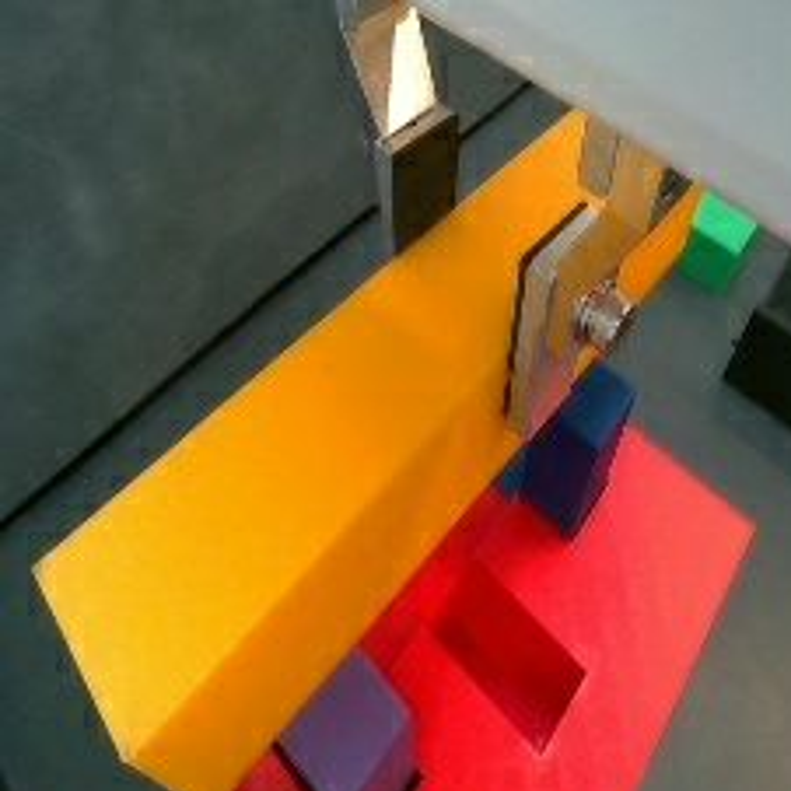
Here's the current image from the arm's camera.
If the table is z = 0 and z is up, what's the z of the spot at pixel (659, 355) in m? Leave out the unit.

0.000

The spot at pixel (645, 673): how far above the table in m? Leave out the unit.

0.054

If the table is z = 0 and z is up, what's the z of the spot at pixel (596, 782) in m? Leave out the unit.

0.054

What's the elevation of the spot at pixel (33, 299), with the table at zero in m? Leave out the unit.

0.058

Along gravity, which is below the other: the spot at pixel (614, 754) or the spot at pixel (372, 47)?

spot at pixel (614, 754)

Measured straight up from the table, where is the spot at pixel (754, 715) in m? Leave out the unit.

0.000

